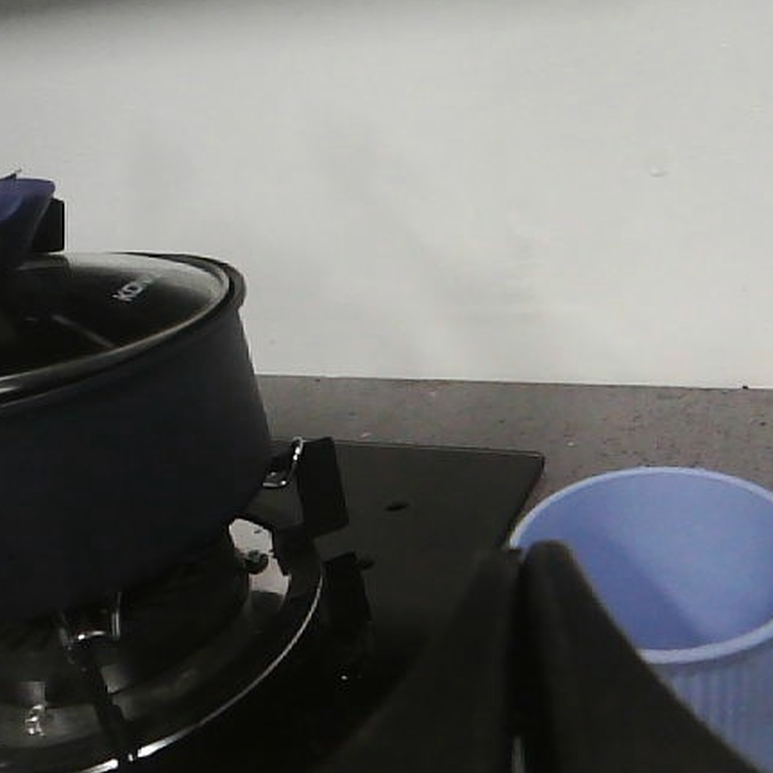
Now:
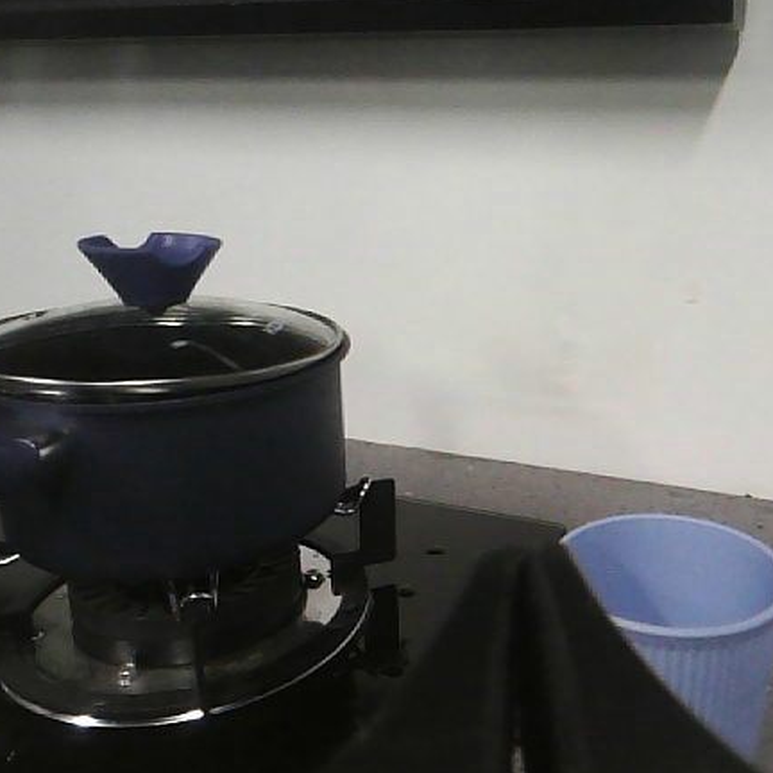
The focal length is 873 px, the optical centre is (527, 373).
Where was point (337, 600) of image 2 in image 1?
[285, 582]
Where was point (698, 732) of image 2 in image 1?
on the gripper
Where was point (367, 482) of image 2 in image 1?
[299, 445]
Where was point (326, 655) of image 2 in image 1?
[276, 656]
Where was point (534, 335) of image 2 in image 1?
[482, 235]
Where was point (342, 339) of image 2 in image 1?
[230, 286]
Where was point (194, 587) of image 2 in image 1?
[88, 619]
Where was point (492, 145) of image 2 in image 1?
[400, 10]
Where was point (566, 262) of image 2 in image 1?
[507, 144]
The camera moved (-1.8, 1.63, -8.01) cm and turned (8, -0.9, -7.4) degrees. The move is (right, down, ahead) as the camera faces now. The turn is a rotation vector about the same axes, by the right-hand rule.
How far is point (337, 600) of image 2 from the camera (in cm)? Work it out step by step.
Same point in image 1: (285, 582)
Lens distortion: small
Corrected for the turn = (285, 582) rotated by (-8, 0.9, 7.4) degrees = (256, 681)
Parallax in x = 256 - 337 = -81 px
Pixels from centre = 256 - 527 = -271 px
Depth = (focal length · move right - pixels from centre · move ahead) / parallax = (873 · (-1.8) - (-271) · (-8.01)) / (-81) = (-1571.4 - 2170.71) / (-81) = -3742.11 / (-81) = 46.2 cm
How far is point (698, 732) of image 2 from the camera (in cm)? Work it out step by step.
Same point in image 1: it moves with the camera, so can't triangulate
Depth by eye ≈ 6.5 cm
